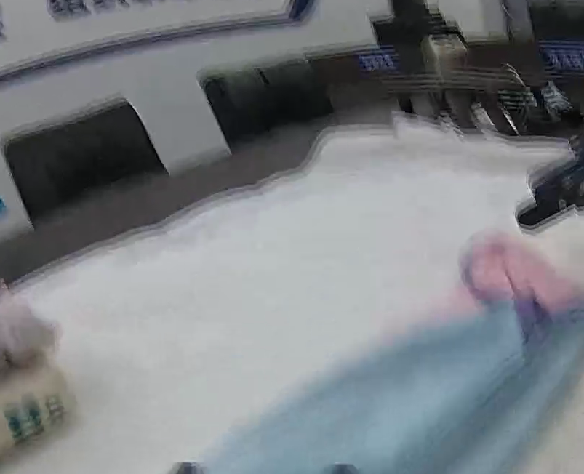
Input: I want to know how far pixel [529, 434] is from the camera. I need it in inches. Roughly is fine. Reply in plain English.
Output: The estimated depth of pixel [529, 434] from the camera is 10 in.
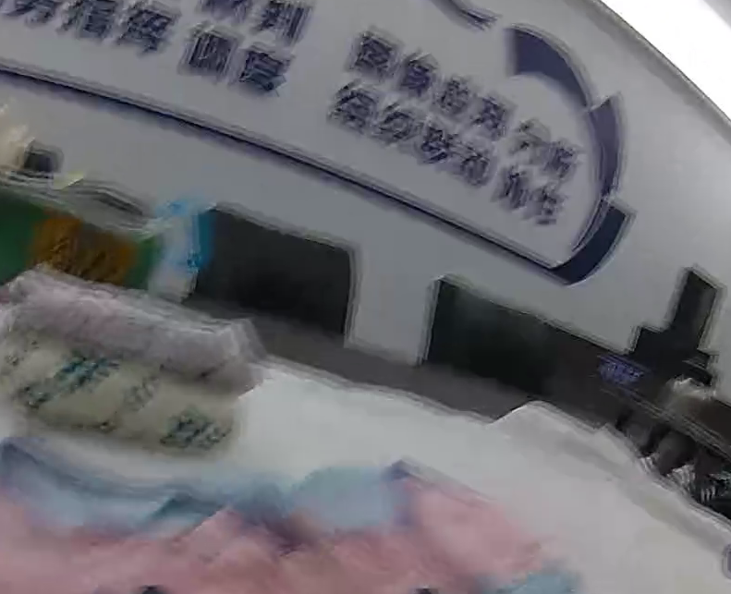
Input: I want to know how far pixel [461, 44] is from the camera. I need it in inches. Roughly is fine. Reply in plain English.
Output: The estimated depth of pixel [461, 44] from the camera is 121 in.
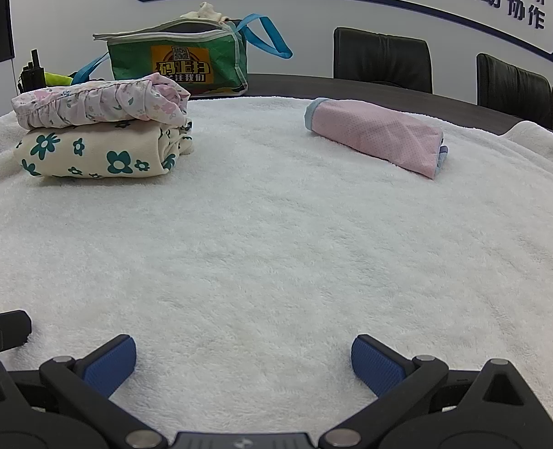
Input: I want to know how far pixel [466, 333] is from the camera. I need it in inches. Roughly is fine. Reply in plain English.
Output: The estimated depth of pixel [466, 333] from the camera is 6 in.
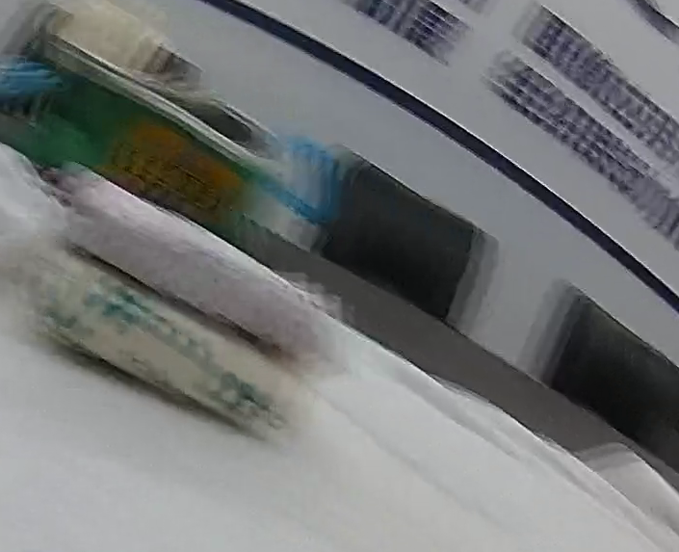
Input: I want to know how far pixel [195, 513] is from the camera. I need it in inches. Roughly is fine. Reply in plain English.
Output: The estimated depth of pixel [195, 513] from the camera is 13 in.
